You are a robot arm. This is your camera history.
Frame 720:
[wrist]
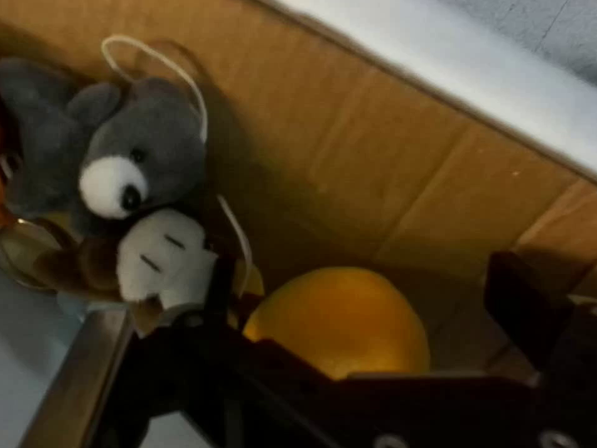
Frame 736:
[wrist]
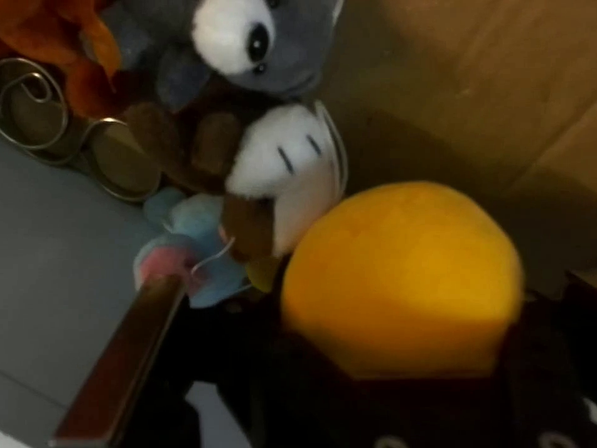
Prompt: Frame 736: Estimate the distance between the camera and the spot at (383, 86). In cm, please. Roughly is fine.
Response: 14 centimetres

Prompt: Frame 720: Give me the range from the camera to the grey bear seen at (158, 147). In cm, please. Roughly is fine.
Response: 14 centimetres

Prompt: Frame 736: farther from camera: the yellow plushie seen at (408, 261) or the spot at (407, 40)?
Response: the spot at (407, 40)

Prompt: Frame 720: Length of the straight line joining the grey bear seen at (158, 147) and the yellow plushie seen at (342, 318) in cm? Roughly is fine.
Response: 8 centimetres

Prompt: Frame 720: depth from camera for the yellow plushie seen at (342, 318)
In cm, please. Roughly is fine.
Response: 14 centimetres

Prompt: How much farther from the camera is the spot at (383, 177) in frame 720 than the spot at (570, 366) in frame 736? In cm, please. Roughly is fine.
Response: 6 centimetres

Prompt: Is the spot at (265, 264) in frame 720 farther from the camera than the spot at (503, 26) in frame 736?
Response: yes

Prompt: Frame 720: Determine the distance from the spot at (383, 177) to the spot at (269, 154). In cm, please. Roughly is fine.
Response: 4 centimetres

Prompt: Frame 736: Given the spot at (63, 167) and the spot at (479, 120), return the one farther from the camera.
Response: the spot at (63, 167)

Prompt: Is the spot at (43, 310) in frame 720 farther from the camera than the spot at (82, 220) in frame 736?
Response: yes

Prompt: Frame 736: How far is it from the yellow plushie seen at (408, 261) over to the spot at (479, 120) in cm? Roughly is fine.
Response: 6 centimetres

